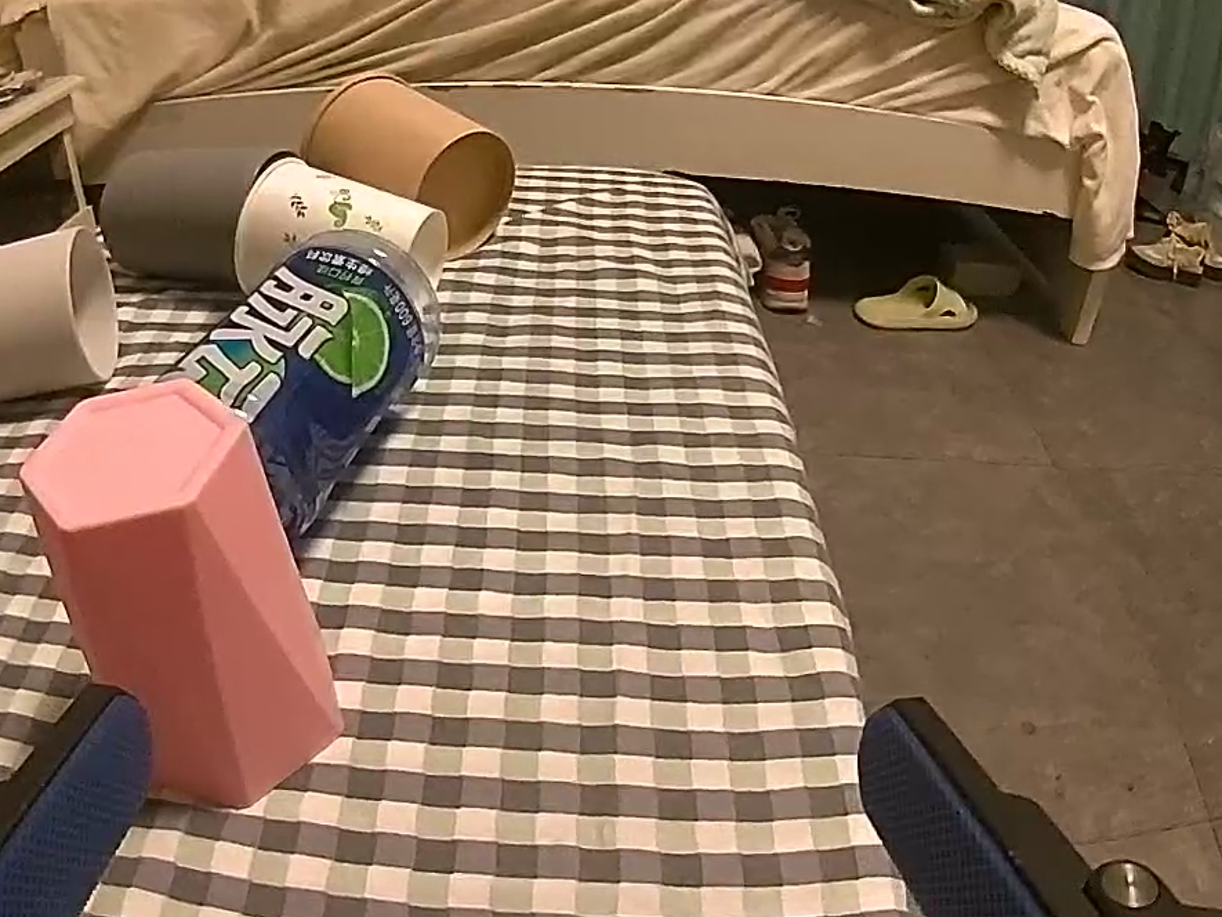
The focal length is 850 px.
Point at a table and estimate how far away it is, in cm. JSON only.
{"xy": [580, 629], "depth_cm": 24.6}
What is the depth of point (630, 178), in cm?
52.5
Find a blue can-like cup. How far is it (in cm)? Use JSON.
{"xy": [325, 366], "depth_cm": 25.8}
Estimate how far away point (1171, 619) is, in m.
0.830
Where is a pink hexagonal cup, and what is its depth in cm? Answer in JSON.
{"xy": [180, 587], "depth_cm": 16.3}
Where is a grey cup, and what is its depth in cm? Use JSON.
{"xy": [173, 214], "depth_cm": 38.3}
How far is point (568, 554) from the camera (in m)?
0.271
